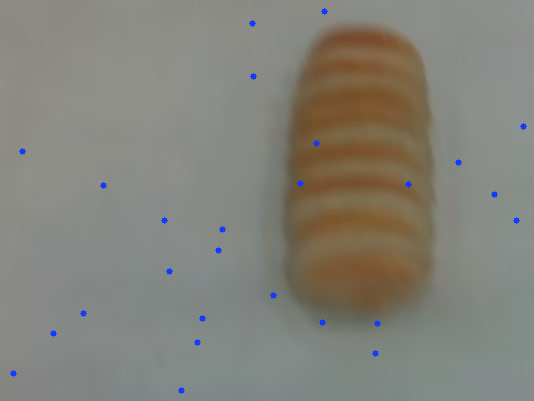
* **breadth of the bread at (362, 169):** 6.3 cm
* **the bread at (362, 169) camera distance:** 47.3 cm
